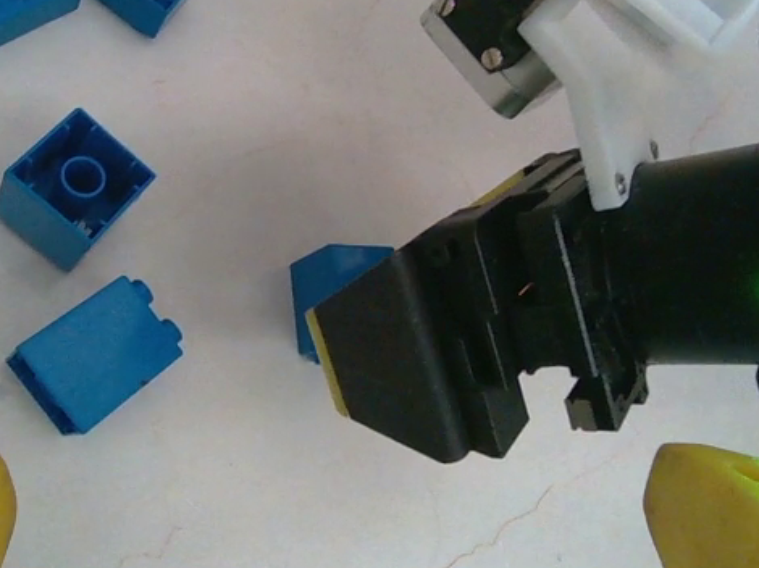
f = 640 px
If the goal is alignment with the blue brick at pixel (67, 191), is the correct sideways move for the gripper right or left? left
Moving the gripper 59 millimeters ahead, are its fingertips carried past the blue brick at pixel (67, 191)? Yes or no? no
